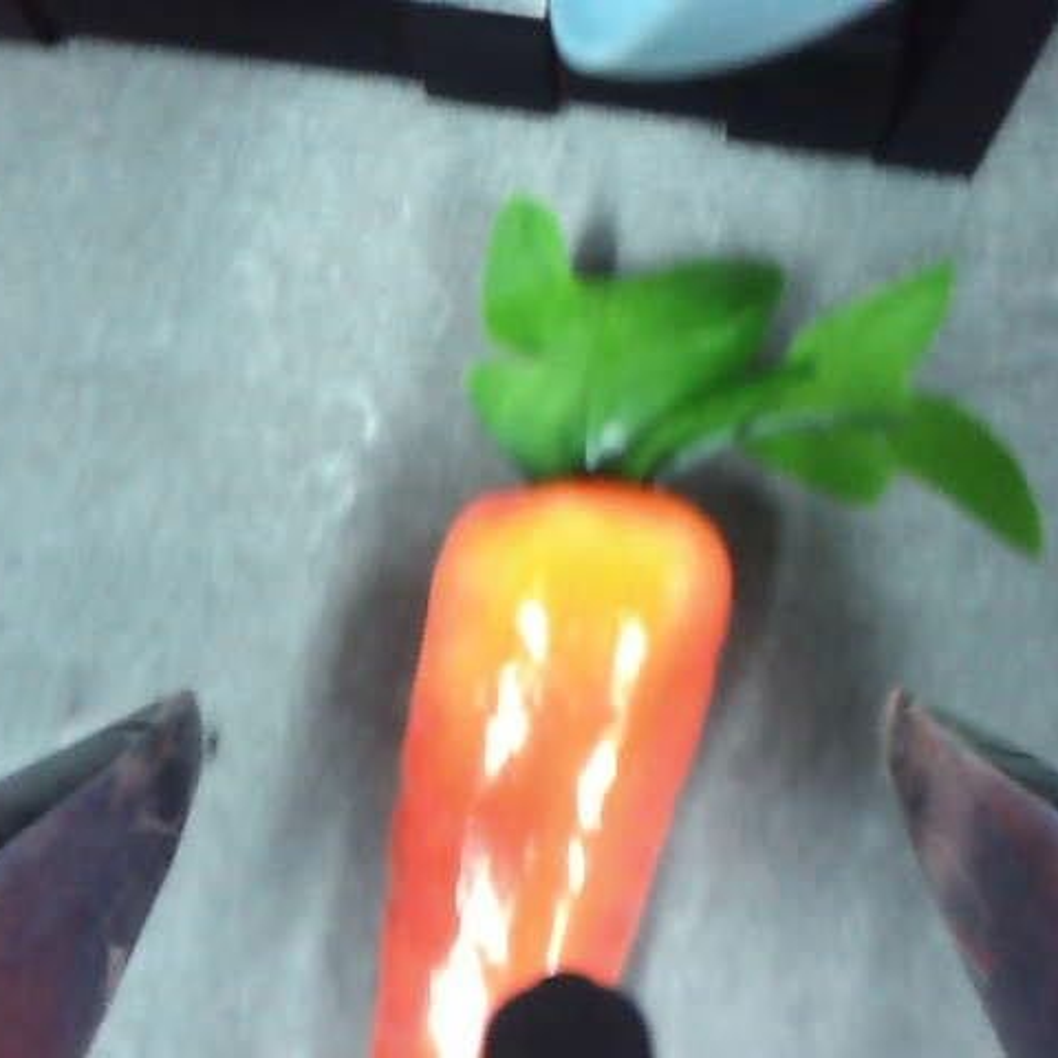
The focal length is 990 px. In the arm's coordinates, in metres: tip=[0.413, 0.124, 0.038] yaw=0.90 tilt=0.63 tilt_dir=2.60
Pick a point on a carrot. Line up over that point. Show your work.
Carrot: pixel (556, 752)
Spot straight below the gripper: (550, 717)
Error right in the image: about 0.002 m
Error up in the image: about -0.005 m
Image right, in the arm's axes = (cos(yaw), sin(yaw)) = (cos(0.90), sin(0.90)) = (0.622, 0.783)
Image up, in the arm's axes = (-sin(yaw), cos(yaw)) = (-0.783, 0.622)
Move = error right * image right + error up * image up = 0.002 * (0.622, 0.783) + (-0.005) * (-0.783, 0.622) = (0.005, -0.002) m
Target = tip + move = (0.413, 0.124) + (0.005, -0.002) = (0.418, 0.122) m
Distance to move = sqrt(0.005^2 + (-0.002)^2) = 0.005 m
Lined up already (within 0.02 m)? 0.005 < 0.02, so yes
